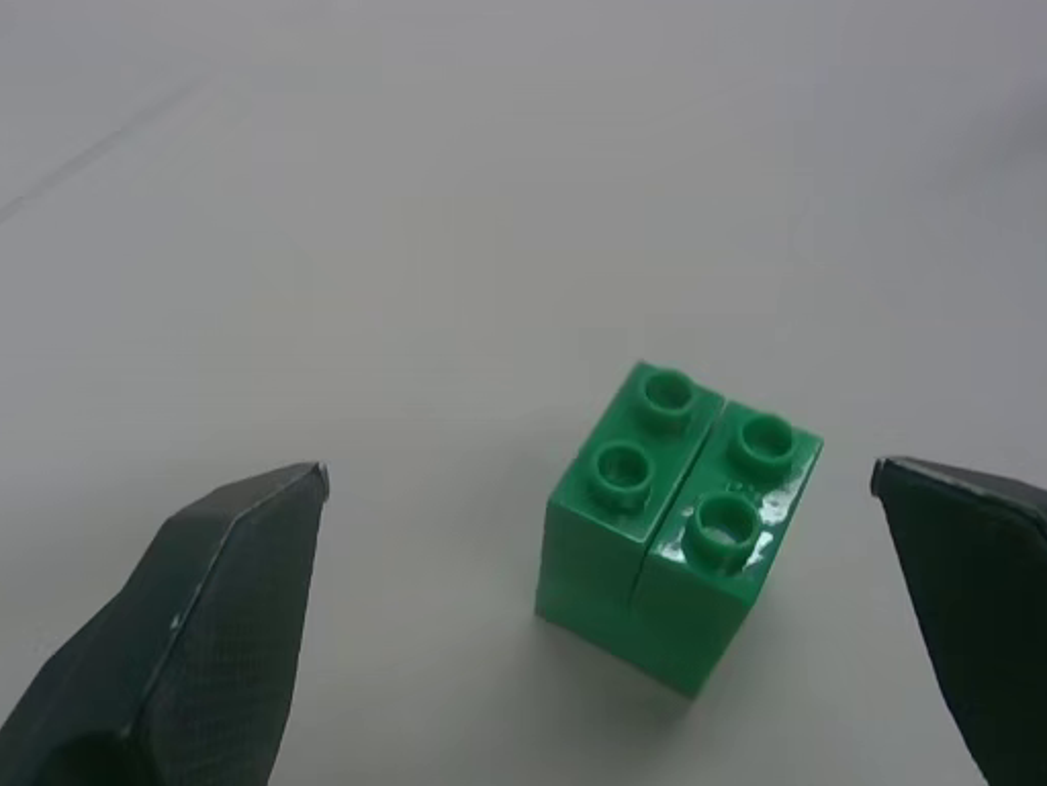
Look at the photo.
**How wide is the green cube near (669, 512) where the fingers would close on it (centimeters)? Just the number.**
3.2

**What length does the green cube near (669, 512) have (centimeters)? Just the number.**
4.5

